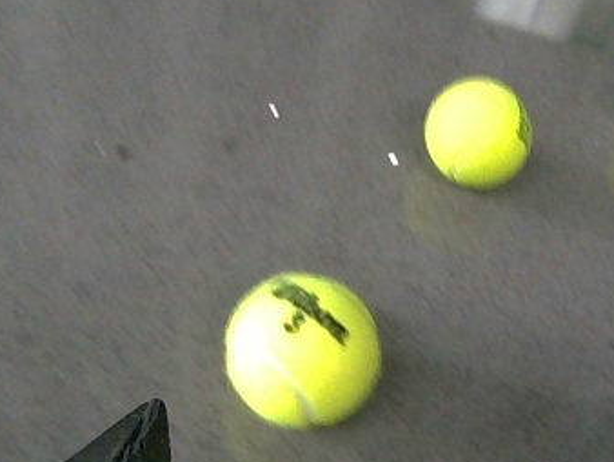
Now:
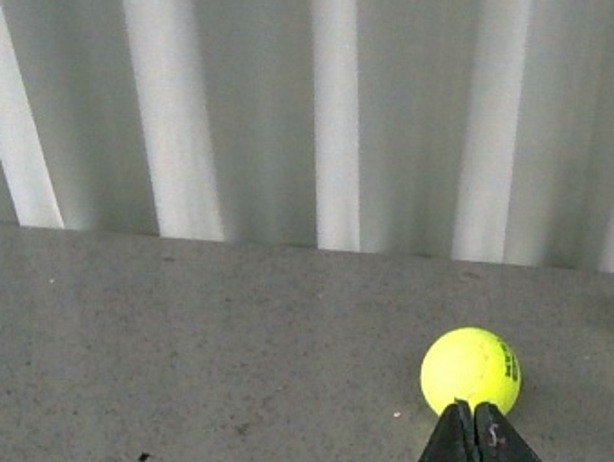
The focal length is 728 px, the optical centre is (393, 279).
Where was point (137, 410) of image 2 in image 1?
[118, 103]
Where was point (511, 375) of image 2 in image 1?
[522, 137]
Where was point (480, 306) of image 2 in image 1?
[496, 69]
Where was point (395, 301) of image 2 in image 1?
[406, 45]
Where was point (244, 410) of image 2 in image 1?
[233, 124]
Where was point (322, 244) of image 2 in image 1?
out of view
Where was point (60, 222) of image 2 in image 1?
out of view
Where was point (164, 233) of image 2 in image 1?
out of view
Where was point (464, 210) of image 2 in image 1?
out of view
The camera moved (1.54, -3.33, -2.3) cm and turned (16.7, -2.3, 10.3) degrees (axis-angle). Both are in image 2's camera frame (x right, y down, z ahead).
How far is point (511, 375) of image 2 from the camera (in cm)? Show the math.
Same point in image 1: (522, 137)
Lens distortion: small
Corrected for the turn = (522, 137) rotated by (-16.7, 2.3, -10.3) degrees = (542, 327)
Shift in y = 327 - 375 = -48 px
Pixels from centre = 327 - 279 = 48 px
Depth = (focal length * move down - pixels from centre * move ahead) / shift = (728 * (-3.33) - 48 * (-2.3)) / (-48) = (-2424.24 - (-110.4)) / (-48) = -2313.84 / (-48) = 48.2 cm
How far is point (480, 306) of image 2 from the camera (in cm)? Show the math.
Same point in image 1: (496, 69)
Lens distortion: small
Corrected for the turn = (496, 69) rotated by (-16.7, 2.3, -10.3) degrees = (502, 268)
Shift in y = 268 - 306 = -38 px
Pixels from centre = 268 - 279 = -11 px
Depth = (focal length * move down - pixels from centre * move ahead) / shift = (728 * (-3.33) - (-11) * (-2.3)) / (-38) = (-2424.24 - 25.3) / (-38) = -2449.54 / (-38) = 64.5 cm
